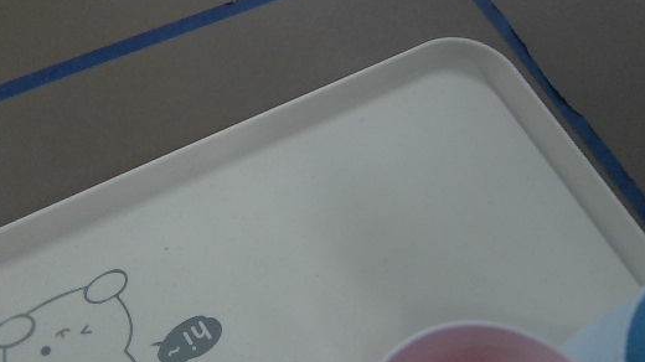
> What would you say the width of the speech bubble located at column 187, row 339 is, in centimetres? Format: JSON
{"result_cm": 1.6}
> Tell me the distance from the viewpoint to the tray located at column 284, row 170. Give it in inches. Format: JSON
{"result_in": 11.2}
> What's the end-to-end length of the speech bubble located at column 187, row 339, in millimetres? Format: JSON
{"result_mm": 28}
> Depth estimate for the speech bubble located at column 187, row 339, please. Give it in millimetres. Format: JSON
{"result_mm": 248}
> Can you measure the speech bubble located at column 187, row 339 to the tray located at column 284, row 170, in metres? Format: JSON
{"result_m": 0.089}
